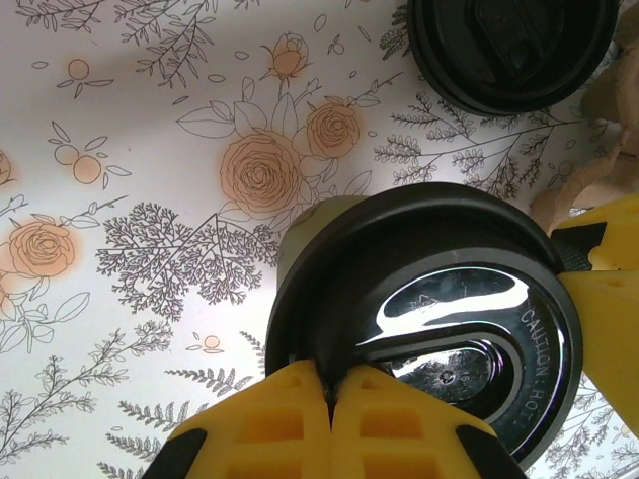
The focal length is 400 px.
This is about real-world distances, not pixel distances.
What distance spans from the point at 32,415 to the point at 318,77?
8.65 inches

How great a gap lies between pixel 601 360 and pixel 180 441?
0.097 meters

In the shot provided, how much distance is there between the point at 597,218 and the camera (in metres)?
0.129

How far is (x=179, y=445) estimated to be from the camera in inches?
2.34

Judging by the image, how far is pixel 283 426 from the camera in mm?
71

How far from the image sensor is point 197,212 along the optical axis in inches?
7.53

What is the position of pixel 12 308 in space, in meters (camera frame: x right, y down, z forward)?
(-0.144, 0.032, 0.185)

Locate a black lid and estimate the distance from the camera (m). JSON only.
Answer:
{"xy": [441, 319], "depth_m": 0.091}

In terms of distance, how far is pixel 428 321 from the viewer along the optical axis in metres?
0.091

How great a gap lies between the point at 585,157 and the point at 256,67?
0.192m

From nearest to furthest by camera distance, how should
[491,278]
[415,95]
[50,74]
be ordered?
[491,278] → [50,74] → [415,95]

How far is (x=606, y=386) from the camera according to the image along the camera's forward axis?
9.4 cm

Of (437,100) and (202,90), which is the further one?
(437,100)

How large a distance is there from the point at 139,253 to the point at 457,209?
6.09 inches

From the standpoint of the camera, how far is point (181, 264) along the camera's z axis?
0.195 meters

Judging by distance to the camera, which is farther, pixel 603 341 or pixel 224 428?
pixel 603 341

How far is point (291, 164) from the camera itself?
19.5cm

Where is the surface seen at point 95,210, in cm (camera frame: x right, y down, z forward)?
(-10.4, -1.4, 18.2)
